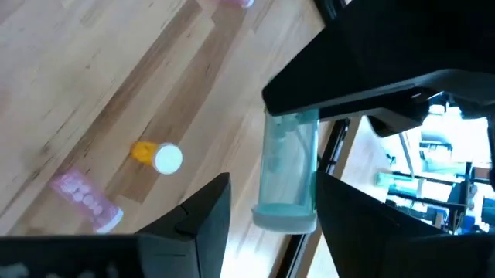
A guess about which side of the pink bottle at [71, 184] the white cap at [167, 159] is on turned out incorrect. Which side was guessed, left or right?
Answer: left
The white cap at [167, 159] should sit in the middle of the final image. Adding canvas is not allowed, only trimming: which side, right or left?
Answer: right
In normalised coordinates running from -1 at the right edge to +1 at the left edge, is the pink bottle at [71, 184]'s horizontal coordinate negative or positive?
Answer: positive
